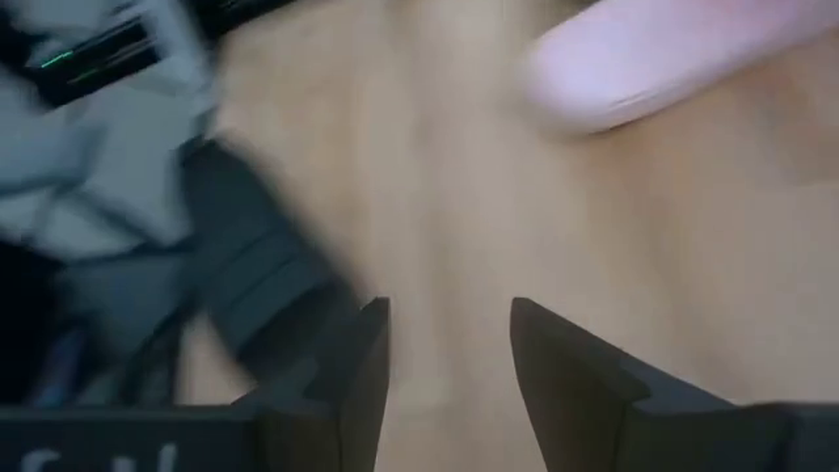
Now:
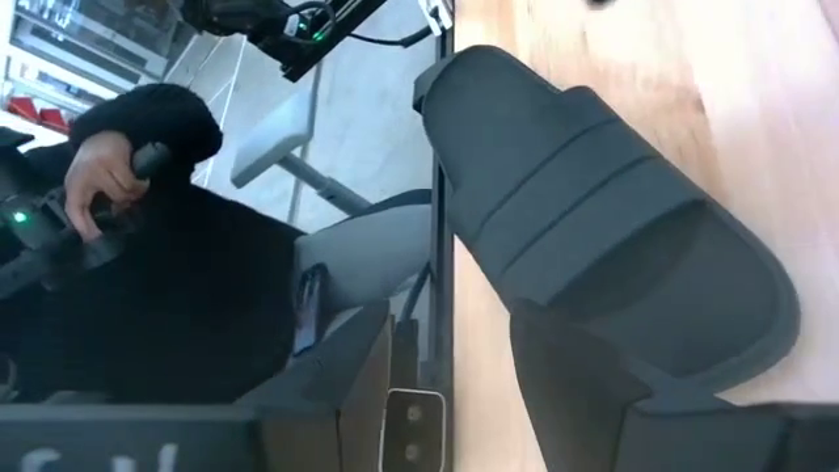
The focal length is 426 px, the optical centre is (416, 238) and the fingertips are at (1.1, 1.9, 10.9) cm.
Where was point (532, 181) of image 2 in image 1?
[246, 255]
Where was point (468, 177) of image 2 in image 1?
[207, 244]
